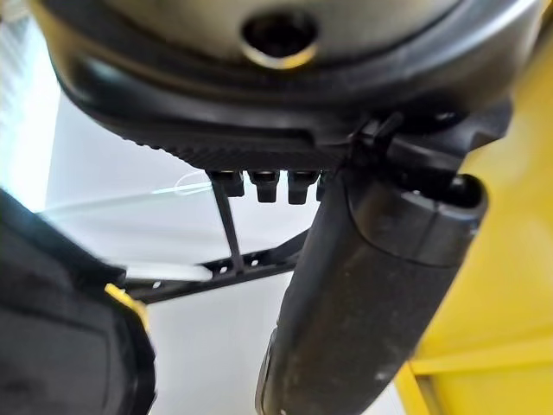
Q1. Between pixel (9, 386) and pixel (135, 138), which is nearer the lens?
A1. pixel (135, 138)

Q2. What is the distance between the camera and pixel (9, 270) (centimetres)? Just the number.
A2. 16.2

Q3. What is the depth value of pixel (384, 150) (centimetres)? Just the number.
A3. 5.5

Q4. From the viewpoint of this shot, is pixel (26, 274) under 10 centimetres away?
A4. No

Q5. Is the camera more than 5.3 centimetres away from pixel (279, 364)?
A5. Yes

Q6. I want to know how far pixel (26, 274) is from pixel (135, 138). Report lengths in centimetres. Just the number.
A6. 18.7

Q7. How far away does pixel (151, 137) sit from the point where this was shot (centimetres)? Just the number.
A7. 6.0

